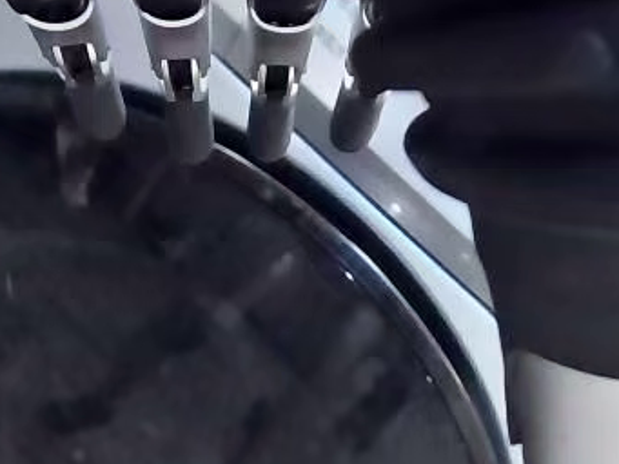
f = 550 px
Input: ok so the surface at (166, 33) and the surface at (193, 87), which one is further away from the camera in this shot
1: the surface at (193, 87) 2: the surface at (166, 33)
Output: 1: the surface at (193, 87)
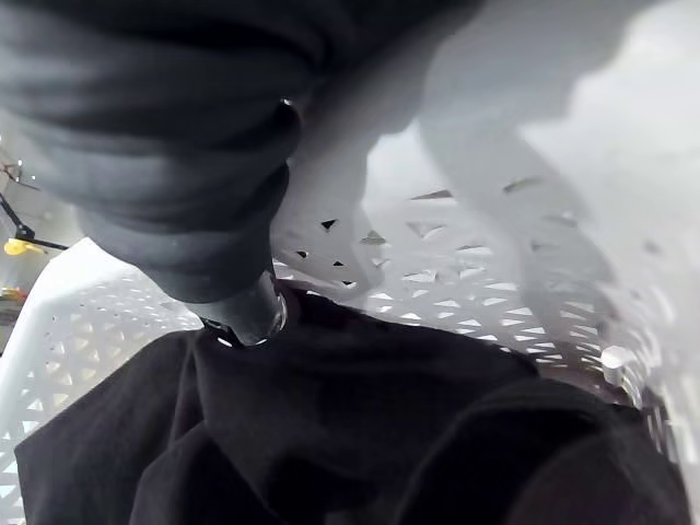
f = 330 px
Input: ok so the surface at (360, 127) and the surface at (328, 369), which one is further away from the camera in this shot
1: the surface at (328, 369) 2: the surface at (360, 127)
Output: 1: the surface at (328, 369)
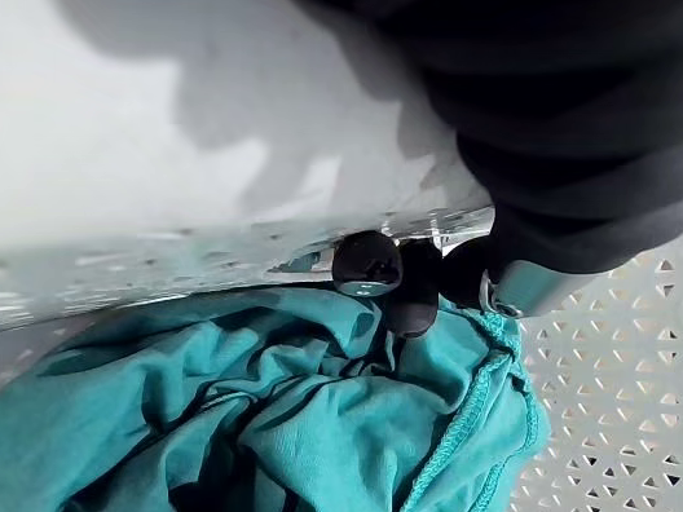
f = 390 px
Input: ok so the basket wall at (624, 387) and the teal garment at (247, 451), which one is further away from the camera in this shot
1: the teal garment 2: the basket wall
Output: 2: the basket wall
